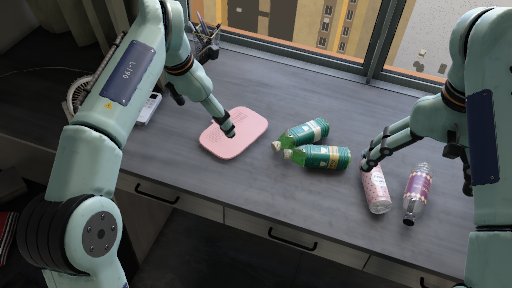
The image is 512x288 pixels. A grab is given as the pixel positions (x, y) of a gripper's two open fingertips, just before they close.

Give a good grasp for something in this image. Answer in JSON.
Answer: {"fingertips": [[399, 217], [416, 227]]}

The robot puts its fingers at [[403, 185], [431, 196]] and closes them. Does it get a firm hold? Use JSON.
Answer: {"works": true}

